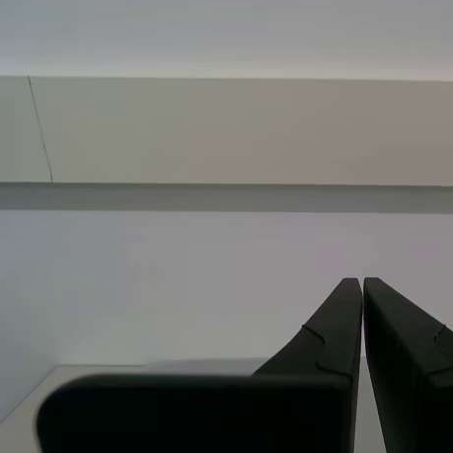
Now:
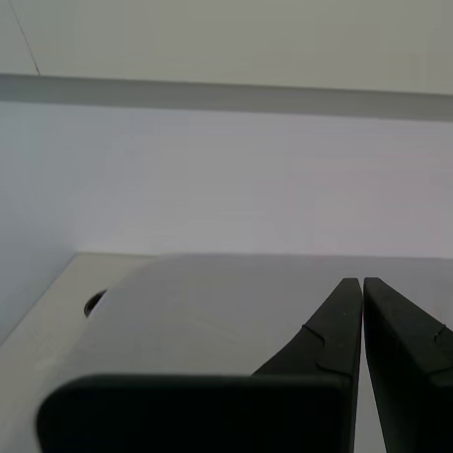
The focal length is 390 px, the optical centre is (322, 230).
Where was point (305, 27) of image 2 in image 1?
[300, 132]
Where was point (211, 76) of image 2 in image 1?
[215, 177]
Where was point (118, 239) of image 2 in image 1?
[111, 345]
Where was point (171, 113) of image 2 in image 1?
[175, 215]
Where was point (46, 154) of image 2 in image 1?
[50, 258]
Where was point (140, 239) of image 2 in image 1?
[133, 344]
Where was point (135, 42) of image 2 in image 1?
[148, 150]
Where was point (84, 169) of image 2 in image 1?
[85, 271]
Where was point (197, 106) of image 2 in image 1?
[201, 207]
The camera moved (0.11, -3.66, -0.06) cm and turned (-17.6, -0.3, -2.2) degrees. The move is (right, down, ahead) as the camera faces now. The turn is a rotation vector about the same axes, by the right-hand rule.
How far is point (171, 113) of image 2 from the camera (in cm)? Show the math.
In image 1: (175, 215)
Lens distortion: small
Without the rotation = (175, 215) rotated by (17.6, 0.3, 2.2) degrees = (171, 84)
Shift in y = 84 - 113 = -29 px
Pixels from centre = 84 - 230 = -146 px
Depth = (focal length * move down - pixels from centre * move ahead) / shift = (390 * (-3.66) - (-146) * (-0.06)) / (-29) = (-1427.4 - 8.76) / (-29) = -1436.16 / (-29) = 49.5 cm
